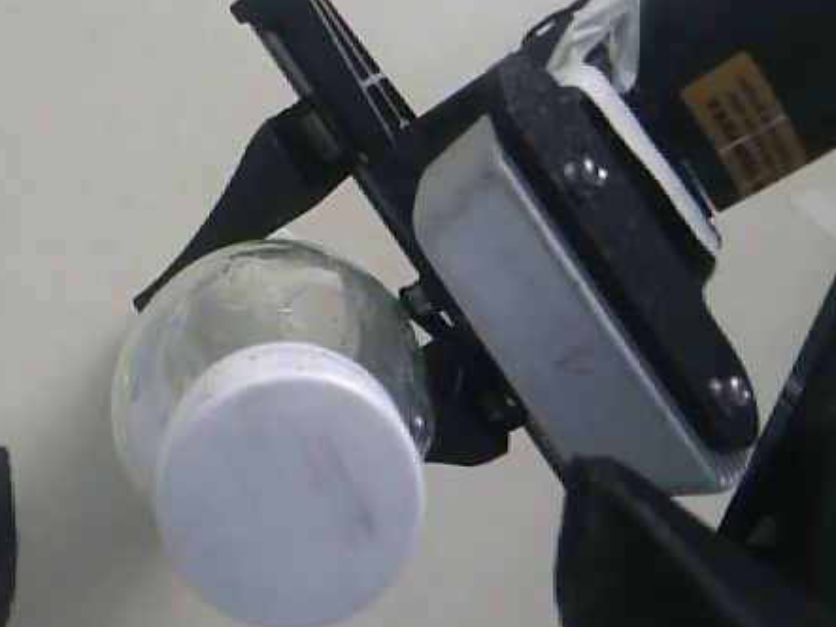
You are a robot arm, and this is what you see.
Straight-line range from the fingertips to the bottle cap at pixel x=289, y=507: 0.3 centimeters.
